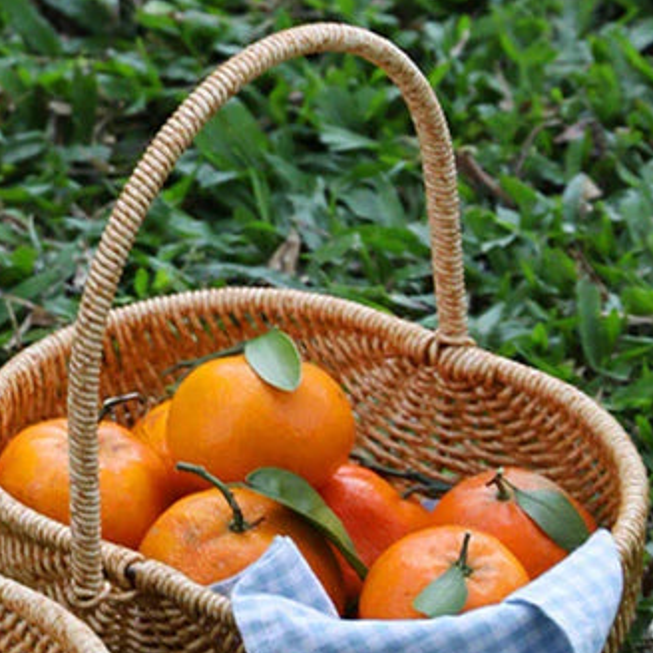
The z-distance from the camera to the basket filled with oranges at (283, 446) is 1.21 m.
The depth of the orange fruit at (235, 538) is 1.18 m.
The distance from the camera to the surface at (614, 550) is 1.16 m.
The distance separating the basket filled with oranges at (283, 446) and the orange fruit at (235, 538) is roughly 0.05 m.
